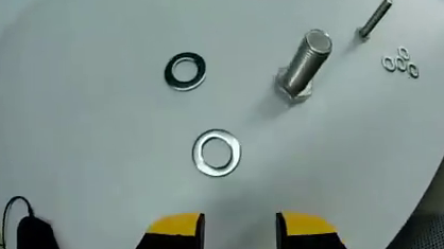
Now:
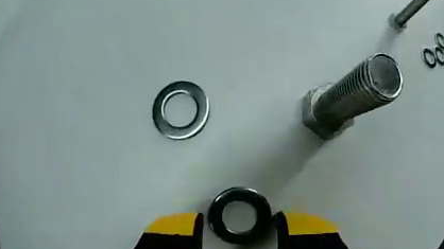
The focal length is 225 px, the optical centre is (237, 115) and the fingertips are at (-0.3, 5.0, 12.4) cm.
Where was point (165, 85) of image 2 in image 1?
[176, 53]
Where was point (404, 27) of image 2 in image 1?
[367, 38]
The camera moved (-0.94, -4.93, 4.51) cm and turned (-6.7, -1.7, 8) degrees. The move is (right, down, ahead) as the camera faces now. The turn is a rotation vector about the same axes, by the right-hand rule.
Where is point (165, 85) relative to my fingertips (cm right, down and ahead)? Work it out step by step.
In image 1: (176, 53)
Lens distortion: small
With the camera's turn undone = (176, 53) rotated by (6.7, 1.7, -8) degrees = (171, 33)
Disparity in y = 33 - 85 = -52 px
Pixels from centre = 33 - 115 = -82 px
Depth = (focal length * move down - pixels from centre * move ahead) / disparity = (225 * (-4.93) - (-82) * 4.51) / (-52) = (-1109.25 - (-369.82)) / (-52) = -739.43 / (-52) = 14.2 cm
Right of the camera ~ -4.8 cm
Down from the camera ~ -2.0 cm
From the fingertips = (right, down, depth) - fingertips = (-4.8, -2.0, 14.2) - (-0.3, 5.0, 12.4) = (-4.5, -7.0, 1.8) cm
Is that point where the fingertips would close? no
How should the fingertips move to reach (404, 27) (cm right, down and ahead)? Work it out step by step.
In image 1: (367, 38)
Lens distortion: too large to triangulate
Depth ~ 14.5 cm
Right of the camera ~ 14.5 cm
Down from the camera ~ -7.7 cm
From the fingertips = (right, down, depth) - fingertips = (14.5, -7.7, 14.5) - (-0.3, 5.0, 12.4) = (14.8, -12.7, 2.1) cm
Is that point where the fingertips would close? no
